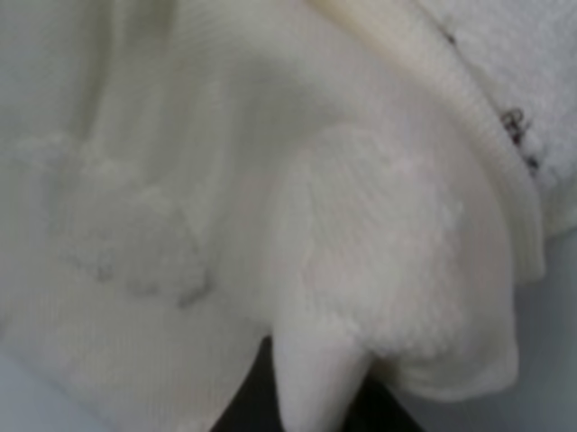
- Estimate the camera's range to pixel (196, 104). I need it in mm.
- 114 mm
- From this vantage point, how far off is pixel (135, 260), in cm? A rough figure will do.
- 13 cm
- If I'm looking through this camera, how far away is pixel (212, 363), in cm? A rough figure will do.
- 13 cm
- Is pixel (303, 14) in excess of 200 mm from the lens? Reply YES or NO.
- NO
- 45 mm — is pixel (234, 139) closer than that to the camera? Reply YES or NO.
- NO
